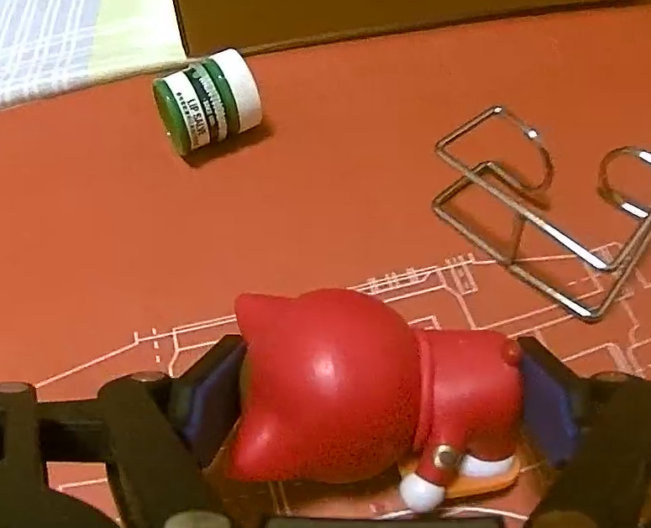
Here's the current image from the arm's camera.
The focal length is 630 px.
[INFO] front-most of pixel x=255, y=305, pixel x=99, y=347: Pixel x=255, y=305.
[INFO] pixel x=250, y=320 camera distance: 13.8 centimeters.
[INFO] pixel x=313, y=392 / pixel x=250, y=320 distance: 2.5 centimeters.
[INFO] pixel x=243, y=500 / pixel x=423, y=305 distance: 7.9 centimeters.
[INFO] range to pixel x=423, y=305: 18.8 centimeters.
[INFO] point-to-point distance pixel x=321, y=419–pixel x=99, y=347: 9.3 centimeters.
